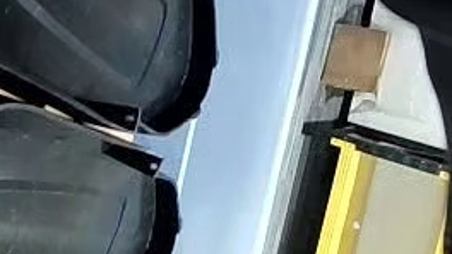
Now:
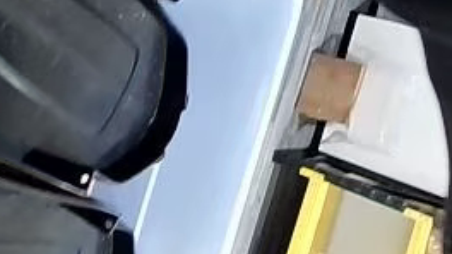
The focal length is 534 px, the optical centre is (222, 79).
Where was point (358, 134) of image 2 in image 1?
[387, 102]
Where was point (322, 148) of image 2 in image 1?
[352, 118]
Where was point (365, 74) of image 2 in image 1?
[390, 42]
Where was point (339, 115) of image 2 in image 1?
[367, 84]
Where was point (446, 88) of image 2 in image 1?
on the gripper
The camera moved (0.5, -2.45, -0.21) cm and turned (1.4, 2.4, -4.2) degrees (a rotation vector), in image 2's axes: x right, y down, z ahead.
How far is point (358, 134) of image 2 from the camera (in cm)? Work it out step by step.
Same point in image 1: (387, 102)
Lens distortion: small
With the camera's turn undone = (387, 102) rotated by (-1.4, -2.4, 4.2) degrees = (360, 126)
Shift in y = 126 - 134 = -8 px, too small to triangulate
Depth ~ 140.0 cm
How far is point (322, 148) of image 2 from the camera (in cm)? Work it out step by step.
Same point in image 1: (352, 118)
Lens distortion: small
With the camera's turn undone = (352, 118) rotated by (-1.4, -2.4, 4.2) degrees = (325, 139)
Shift in y = 139 - 148 = -9 px, too small to triangulate
Depth ~ 143.8 cm
